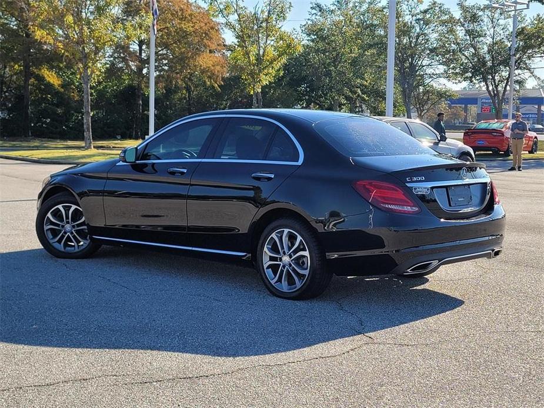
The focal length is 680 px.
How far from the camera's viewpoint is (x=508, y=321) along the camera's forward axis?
5.07 m

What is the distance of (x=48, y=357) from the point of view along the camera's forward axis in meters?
4.29

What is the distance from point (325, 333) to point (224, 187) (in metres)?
1.87

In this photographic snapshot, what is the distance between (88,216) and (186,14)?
35886 mm

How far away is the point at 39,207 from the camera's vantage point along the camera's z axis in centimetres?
766

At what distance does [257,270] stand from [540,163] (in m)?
23.3

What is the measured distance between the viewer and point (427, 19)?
152 ft

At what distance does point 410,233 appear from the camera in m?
5.27

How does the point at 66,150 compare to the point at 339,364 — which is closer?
the point at 339,364

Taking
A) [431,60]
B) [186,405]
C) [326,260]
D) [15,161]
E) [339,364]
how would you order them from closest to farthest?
[186,405] < [339,364] < [326,260] < [15,161] < [431,60]

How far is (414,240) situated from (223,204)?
5.82 feet

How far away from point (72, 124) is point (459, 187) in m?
42.8

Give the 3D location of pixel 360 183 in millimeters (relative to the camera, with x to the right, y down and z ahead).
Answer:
(698, -161, 5379)

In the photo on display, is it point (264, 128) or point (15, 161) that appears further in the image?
point (15, 161)

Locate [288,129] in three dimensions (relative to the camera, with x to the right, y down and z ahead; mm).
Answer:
(146, -665, 6031)

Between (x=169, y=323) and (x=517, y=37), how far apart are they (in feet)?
135

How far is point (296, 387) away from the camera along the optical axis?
150 inches

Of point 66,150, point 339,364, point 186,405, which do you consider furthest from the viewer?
point 66,150

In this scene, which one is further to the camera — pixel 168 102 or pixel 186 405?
pixel 168 102

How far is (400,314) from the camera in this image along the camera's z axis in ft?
17.4

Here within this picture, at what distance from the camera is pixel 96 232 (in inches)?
282

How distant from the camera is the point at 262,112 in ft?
20.9

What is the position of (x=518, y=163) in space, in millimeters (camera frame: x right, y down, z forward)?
(8070, -1339, 22266)
